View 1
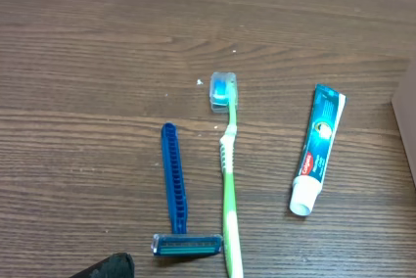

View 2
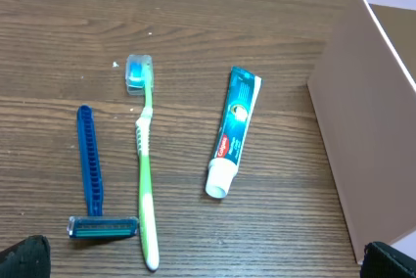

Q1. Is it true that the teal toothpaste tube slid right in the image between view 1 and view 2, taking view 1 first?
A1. no

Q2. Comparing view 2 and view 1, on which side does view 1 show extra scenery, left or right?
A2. left

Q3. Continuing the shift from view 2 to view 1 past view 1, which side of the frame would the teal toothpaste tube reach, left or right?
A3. right

